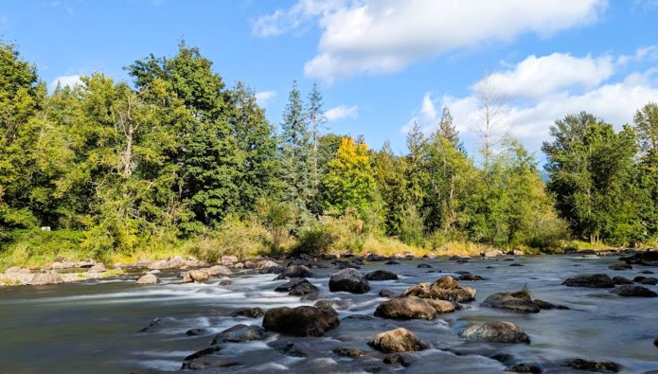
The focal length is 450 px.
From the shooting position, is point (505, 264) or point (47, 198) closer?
point (505, 264)

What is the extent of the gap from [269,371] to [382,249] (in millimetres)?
31551

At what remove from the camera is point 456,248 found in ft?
131

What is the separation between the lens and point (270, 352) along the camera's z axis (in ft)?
26.5

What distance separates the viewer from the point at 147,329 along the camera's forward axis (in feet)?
33.7

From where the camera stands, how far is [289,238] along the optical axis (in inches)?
1435

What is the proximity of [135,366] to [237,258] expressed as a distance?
75.3 ft

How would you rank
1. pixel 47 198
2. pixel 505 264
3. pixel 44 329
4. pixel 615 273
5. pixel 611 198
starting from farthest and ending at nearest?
pixel 611 198 → pixel 47 198 → pixel 505 264 → pixel 615 273 → pixel 44 329

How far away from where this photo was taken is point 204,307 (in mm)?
13567

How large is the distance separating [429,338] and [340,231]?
27.9m

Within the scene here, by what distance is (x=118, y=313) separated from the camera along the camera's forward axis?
1255 cm

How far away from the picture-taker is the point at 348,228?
127ft

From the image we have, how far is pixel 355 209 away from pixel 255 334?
37635 mm

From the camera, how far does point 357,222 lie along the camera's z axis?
1715 inches

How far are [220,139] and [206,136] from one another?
1447 millimetres

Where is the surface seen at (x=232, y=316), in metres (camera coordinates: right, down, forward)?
(-2.51, 3.38, 11.78)

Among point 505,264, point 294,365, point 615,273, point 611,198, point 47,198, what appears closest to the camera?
point 294,365

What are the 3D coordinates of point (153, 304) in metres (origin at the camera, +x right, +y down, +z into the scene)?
(-5.45, 3.66, 14.10)

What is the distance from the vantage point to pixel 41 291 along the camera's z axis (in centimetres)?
1744

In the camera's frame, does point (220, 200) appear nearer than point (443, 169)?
Yes

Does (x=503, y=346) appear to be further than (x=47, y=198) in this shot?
No

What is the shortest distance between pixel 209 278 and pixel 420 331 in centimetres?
1357

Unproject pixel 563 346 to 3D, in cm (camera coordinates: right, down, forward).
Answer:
(423, 286, 813)
